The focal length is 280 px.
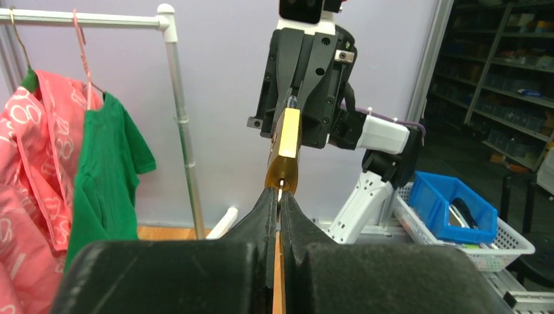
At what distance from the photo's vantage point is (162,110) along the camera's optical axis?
744mm

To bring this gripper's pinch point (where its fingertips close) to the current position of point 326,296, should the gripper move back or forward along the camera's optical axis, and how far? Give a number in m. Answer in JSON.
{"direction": "back", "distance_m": 0.116}

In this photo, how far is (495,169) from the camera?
3.59 meters

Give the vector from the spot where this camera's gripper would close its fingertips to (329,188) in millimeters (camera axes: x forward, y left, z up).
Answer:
(714, -146, -68)

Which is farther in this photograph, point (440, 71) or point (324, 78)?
point (440, 71)

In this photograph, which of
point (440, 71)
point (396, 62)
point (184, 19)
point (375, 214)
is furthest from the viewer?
point (440, 71)

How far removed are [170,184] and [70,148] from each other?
1.408 feet

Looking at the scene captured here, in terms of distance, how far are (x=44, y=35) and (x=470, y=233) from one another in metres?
1.18

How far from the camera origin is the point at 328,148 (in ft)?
2.63

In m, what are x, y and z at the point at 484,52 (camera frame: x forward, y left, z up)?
(4.323, -3.140, 1.671)

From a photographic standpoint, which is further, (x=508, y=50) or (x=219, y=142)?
(x=508, y=50)

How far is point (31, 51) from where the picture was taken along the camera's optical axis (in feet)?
2.21

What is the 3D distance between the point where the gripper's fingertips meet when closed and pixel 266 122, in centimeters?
12.0

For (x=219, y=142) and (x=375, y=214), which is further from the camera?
(x=375, y=214)

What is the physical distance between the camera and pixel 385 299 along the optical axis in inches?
1.19

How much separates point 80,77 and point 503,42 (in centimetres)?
534.2

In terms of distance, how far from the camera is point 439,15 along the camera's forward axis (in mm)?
650

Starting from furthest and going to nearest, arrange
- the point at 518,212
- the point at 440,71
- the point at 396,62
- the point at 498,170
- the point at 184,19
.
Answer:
the point at 440,71, the point at 498,170, the point at 518,212, the point at 396,62, the point at 184,19

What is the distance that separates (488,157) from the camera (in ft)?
12.91

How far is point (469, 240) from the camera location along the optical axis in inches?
29.78

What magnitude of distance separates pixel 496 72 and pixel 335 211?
15.700 ft

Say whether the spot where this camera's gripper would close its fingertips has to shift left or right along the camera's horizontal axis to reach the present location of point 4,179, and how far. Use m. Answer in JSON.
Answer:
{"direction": "left", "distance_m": 0.318}

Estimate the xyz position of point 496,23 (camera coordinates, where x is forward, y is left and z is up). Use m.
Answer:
(4.202, -3.239, 2.057)

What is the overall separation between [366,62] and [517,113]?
4355 millimetres

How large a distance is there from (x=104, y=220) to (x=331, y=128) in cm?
33.7

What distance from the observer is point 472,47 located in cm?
456.8

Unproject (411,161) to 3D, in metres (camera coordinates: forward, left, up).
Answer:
(0.566, -0.260, -0.003)
